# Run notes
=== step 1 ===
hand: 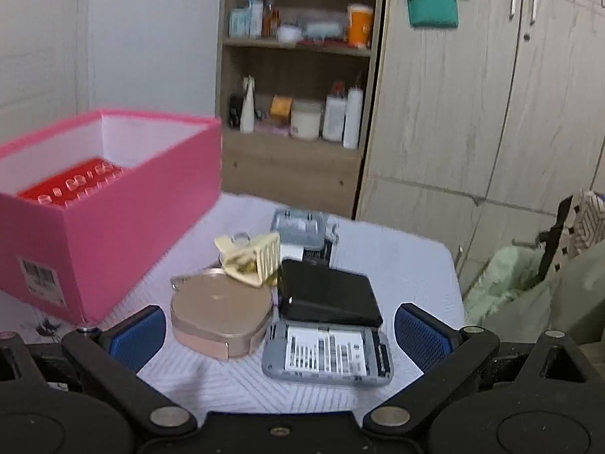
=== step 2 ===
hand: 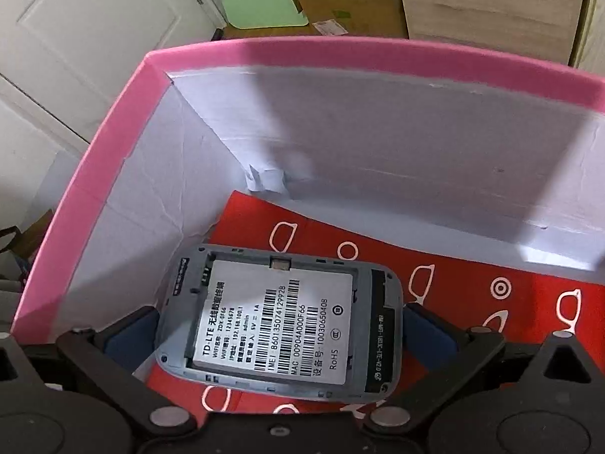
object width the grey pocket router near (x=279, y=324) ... 2 inches
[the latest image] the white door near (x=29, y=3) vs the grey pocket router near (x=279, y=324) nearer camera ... the grey pocket router
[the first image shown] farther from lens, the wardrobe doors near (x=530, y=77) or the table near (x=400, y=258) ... the wardrobe doors
